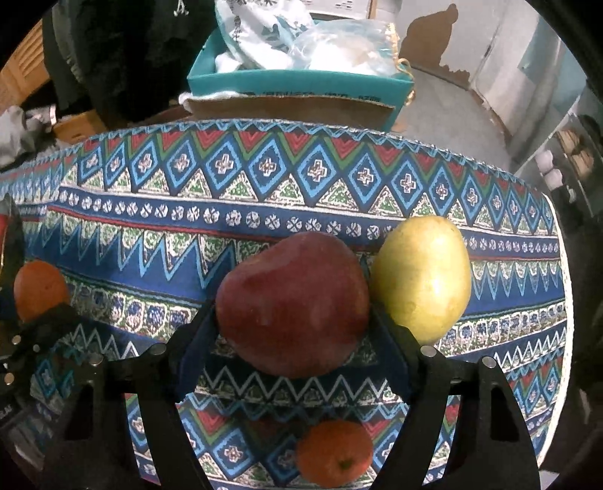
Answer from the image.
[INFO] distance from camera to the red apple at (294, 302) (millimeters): 85
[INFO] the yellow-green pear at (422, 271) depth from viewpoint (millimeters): 98
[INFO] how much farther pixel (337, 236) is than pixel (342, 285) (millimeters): 68
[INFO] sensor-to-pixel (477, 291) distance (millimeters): 154
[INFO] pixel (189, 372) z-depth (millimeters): 70
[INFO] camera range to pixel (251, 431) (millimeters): 113
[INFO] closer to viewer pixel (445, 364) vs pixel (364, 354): pixel (445, 364)
